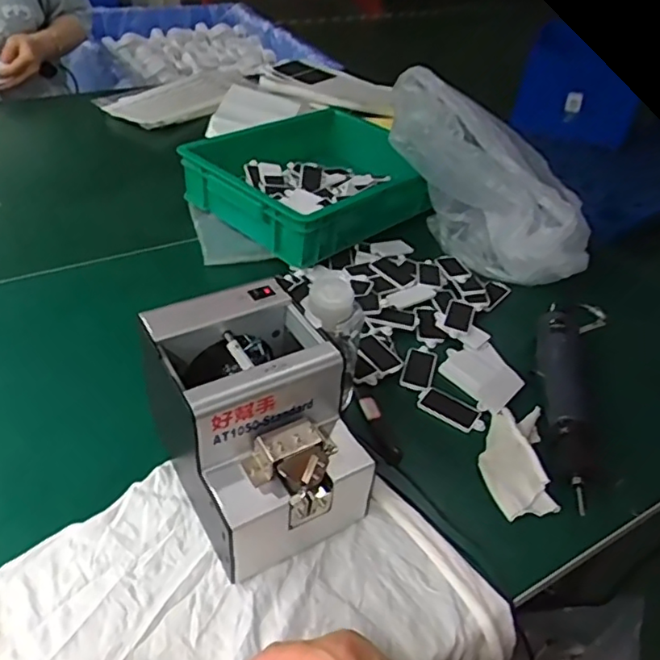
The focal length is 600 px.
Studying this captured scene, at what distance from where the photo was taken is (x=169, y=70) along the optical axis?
1533 millimetres

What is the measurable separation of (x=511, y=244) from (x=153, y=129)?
0.658 meters

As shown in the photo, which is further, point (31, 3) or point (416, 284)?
point (31, 3)

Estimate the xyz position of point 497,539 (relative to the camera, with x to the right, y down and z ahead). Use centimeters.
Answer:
(14.2, 17.8, 50.6)

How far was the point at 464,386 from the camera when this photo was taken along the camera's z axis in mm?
638

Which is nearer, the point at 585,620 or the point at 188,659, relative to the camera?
the point at 188,659

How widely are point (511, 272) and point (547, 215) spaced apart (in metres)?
0.081

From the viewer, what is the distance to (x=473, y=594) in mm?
463

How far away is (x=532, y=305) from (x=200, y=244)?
1.452 ft

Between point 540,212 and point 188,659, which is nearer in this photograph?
point 188,659

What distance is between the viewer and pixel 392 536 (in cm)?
49.7

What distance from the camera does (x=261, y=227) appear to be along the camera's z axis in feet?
2.509

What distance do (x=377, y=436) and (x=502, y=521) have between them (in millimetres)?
134

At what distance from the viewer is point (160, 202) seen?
0.882 meters

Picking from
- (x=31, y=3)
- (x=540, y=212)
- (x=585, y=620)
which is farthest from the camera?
(x=31, y=3)

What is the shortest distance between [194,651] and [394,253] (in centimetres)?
54.3

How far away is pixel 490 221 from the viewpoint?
0.789 m

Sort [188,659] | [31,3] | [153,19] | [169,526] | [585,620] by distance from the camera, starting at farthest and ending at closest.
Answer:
[153,19], [31,3], [585,620], [169,526], [188,659]

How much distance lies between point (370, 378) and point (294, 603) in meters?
0.242

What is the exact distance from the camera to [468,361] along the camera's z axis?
65.9cm

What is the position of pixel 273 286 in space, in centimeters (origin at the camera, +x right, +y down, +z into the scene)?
(-4.8, -3.6, 50.3)

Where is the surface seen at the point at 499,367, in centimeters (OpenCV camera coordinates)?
(18.4, 4.1, 65.0)

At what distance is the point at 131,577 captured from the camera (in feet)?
1.499
